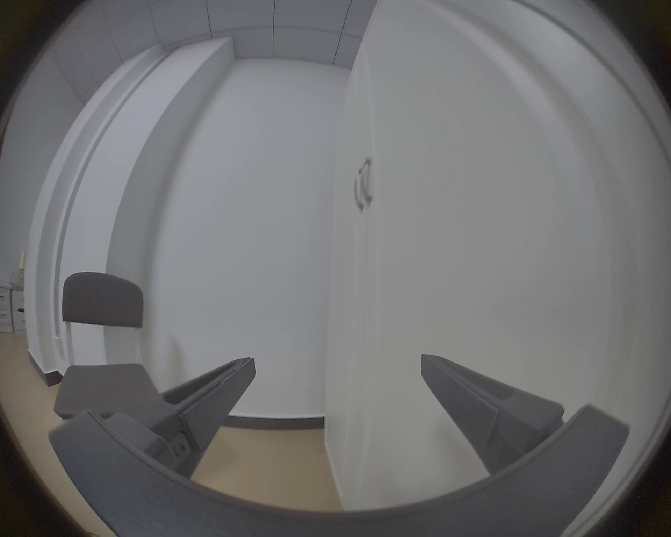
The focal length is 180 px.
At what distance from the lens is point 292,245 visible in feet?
3.03

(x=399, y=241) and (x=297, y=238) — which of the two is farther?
(x=297, y=238)

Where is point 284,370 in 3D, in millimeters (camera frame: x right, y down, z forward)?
(-267, 522, 844)

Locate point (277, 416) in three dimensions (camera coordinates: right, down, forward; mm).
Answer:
(-323, 813, 800)

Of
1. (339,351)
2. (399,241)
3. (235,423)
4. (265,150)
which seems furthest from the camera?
(265,150)

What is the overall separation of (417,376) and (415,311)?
7.7cm

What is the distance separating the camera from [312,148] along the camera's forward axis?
3.301 ft

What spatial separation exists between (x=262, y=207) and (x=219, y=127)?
0.73m

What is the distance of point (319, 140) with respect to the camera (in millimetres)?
1024

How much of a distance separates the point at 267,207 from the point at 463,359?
1.01 m

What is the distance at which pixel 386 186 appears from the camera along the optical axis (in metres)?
0.29

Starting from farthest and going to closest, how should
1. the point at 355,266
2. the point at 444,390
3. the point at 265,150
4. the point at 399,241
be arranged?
1. the point at 265,150
2. the point at 355,266
3. the point at 399,241
4. the point at 444,390

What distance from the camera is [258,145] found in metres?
0.93

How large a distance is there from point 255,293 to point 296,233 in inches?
14.79

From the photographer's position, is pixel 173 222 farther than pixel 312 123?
No

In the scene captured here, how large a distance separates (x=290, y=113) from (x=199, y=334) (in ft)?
4.92

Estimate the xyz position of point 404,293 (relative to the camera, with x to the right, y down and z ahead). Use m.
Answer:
(0.091, 0.032, 0.229)

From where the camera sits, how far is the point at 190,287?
0.78 m

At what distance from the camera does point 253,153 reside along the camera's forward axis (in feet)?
3.03

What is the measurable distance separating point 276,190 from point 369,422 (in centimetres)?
105.9

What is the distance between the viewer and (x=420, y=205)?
0.21 meters

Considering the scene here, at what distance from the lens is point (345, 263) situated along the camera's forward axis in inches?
20.62

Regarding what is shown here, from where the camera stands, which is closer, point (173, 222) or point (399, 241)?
point (399, 241)
